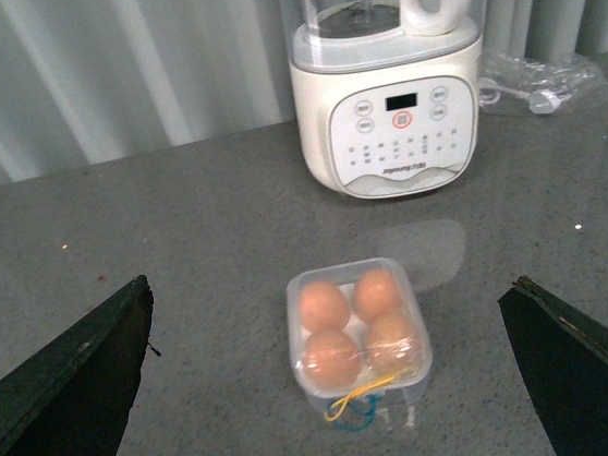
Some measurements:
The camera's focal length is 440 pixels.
In the wrist view, how should the gripper be shifted to sit in line with the box at (410, 314)? No need to be exact.
right 8 cm / down 16 cm
